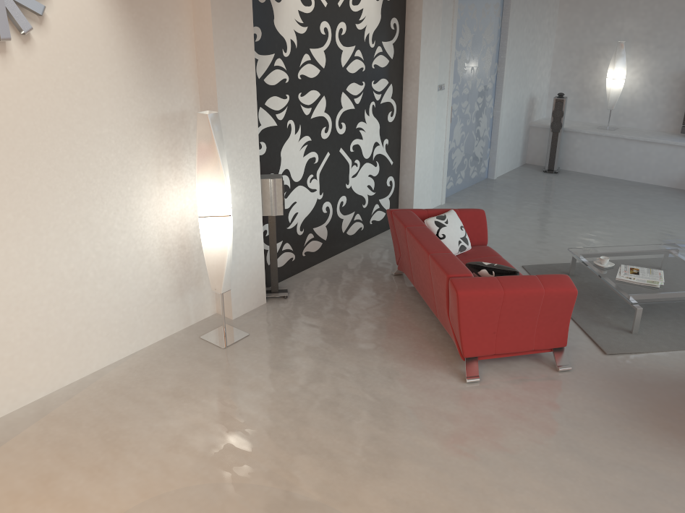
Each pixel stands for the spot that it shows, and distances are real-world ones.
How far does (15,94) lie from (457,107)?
5657 mm

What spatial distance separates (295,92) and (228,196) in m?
1.48

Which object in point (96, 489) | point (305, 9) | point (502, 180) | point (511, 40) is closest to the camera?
point (96, 489)

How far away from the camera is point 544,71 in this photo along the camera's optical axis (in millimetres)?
9909

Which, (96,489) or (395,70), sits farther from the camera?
(395,70)

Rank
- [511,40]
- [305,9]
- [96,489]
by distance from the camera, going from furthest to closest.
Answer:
[511,40] → [305,9] → [96,489]

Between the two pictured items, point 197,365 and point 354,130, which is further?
point 354,130

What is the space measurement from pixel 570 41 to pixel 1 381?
9.03 meters

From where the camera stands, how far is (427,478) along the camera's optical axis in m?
3.66

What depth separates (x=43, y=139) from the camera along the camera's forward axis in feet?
12.9

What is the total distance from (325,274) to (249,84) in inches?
81.9

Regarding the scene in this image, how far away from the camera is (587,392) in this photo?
4431mm

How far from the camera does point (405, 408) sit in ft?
14.0

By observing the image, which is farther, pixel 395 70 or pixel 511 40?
pixel 511 40

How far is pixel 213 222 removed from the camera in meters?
4.63

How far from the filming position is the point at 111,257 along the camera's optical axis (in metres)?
4.53

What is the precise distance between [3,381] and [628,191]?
7.88m

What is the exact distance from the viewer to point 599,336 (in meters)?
5.12

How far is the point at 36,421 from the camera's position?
4.13 m

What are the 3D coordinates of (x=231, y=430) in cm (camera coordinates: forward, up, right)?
(405, -109, -70)

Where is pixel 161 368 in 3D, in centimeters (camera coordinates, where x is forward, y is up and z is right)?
(469, -82, -132)

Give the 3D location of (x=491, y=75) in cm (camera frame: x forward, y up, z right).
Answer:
(871, 247, 203)

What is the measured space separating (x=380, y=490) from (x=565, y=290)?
76.5 inches
